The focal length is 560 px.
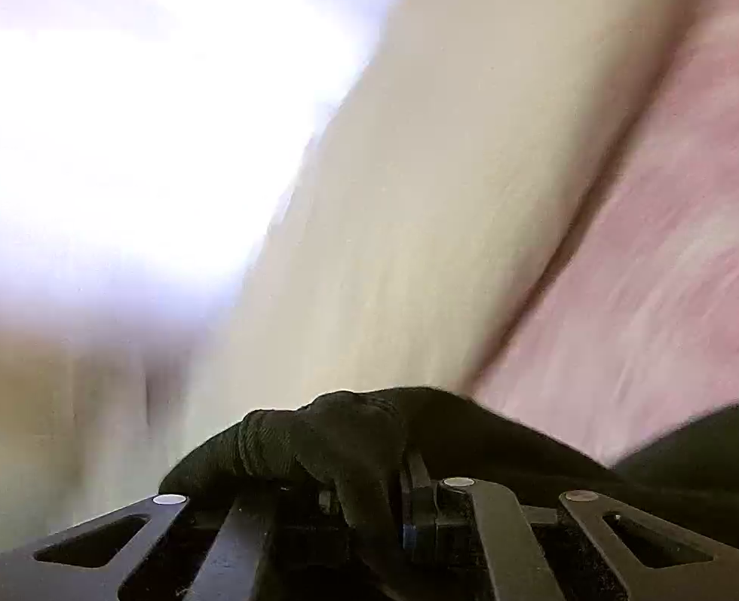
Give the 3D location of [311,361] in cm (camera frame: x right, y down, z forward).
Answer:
(-7.6, 7.9, 73.1)

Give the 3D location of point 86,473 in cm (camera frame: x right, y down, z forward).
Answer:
(-88.4, 53.2, 154.1)

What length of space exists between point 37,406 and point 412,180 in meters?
1.947

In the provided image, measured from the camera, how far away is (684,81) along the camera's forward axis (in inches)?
18.77

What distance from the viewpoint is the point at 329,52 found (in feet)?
5.091

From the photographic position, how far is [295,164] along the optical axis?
1.722 m

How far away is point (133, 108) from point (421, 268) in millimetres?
1284

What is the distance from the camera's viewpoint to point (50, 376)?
1892 mm

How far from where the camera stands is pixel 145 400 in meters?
1.668

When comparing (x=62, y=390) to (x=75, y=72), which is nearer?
(x=75, y=72)

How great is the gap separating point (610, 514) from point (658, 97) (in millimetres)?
554

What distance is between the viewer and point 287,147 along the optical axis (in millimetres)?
1685

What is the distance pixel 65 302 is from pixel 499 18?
1.708m

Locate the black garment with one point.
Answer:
(344, 442)

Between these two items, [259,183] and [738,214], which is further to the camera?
[259,183]

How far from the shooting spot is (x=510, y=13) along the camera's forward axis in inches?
23.84

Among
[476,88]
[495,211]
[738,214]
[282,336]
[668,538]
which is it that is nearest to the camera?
[668,538]

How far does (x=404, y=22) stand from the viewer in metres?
0.898
